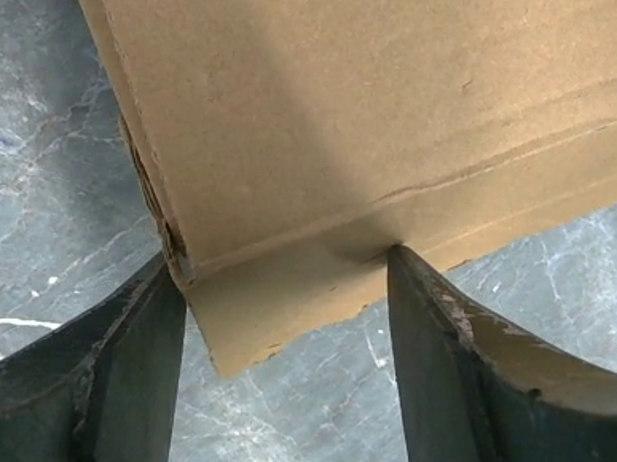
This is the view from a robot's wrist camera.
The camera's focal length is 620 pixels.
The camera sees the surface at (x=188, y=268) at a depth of 12.7 centimetres.
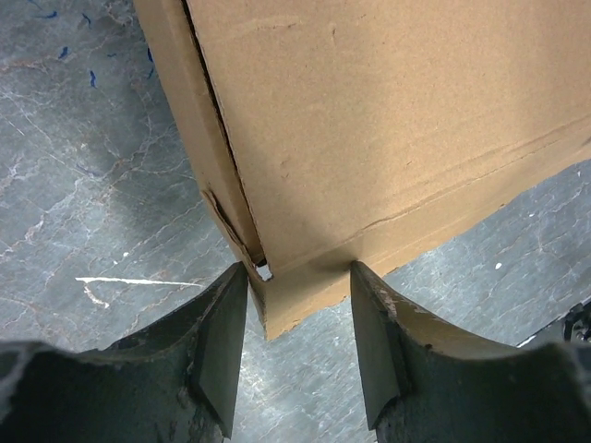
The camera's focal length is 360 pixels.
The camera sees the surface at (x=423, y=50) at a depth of 10.9 centimetres.
